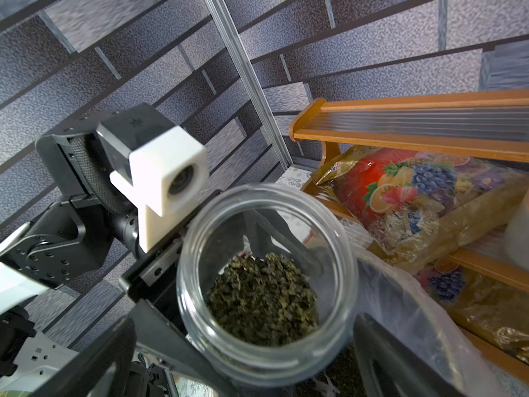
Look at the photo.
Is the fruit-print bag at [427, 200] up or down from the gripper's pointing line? down
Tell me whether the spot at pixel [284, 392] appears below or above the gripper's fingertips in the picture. below
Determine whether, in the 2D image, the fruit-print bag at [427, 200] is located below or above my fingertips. above
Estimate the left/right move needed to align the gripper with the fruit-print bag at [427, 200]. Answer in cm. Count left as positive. -26.1
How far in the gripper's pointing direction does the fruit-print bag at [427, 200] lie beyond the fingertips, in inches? 8.7
